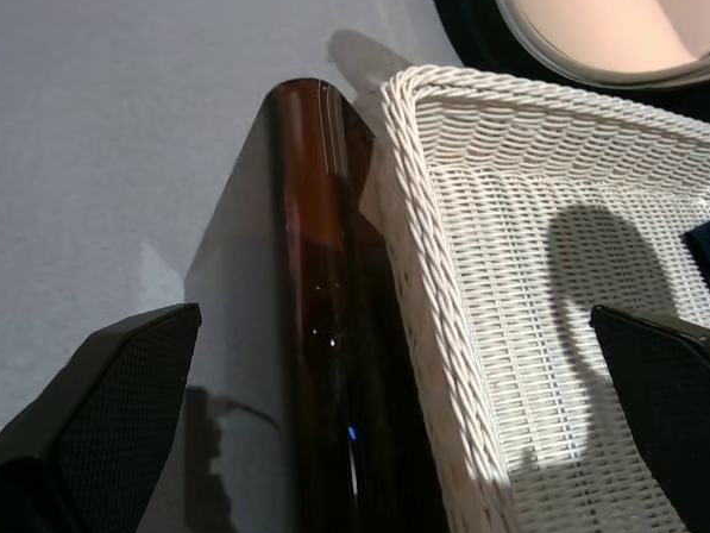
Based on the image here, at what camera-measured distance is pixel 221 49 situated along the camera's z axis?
721mm

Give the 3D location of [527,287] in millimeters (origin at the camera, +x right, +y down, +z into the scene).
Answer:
(114, 14, 311)

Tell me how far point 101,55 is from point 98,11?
0.082m

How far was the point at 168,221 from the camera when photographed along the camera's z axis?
0.598 metres

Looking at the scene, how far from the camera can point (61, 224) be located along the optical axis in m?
0.559

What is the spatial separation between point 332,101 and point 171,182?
15.53 inches

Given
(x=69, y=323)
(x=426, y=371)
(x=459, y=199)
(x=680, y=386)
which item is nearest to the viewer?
(x=680, y=386)

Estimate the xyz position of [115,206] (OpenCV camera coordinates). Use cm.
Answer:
(-30.4, -7.6, 58.5)

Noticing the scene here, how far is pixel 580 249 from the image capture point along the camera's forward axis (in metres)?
0.347

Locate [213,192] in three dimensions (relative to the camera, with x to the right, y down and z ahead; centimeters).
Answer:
(-19.2, -10.0, 62.9)

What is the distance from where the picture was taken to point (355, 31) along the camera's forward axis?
0.816m

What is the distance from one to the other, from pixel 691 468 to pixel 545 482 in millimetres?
214

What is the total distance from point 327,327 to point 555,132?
21.5 cm

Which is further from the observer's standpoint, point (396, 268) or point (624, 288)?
point (624, 288)

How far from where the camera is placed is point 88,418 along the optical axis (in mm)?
67

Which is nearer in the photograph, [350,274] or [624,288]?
[350,274]

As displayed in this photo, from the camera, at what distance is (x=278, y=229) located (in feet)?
0.896

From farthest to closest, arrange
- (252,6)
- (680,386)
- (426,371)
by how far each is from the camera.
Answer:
(252,6) → (426,371) → (680,386)

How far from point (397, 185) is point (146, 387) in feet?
0.569

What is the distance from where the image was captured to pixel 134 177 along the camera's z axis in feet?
1.988

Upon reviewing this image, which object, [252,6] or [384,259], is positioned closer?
[384,259]

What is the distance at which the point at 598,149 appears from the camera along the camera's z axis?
13.97 inches

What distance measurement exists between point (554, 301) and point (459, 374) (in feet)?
0.489
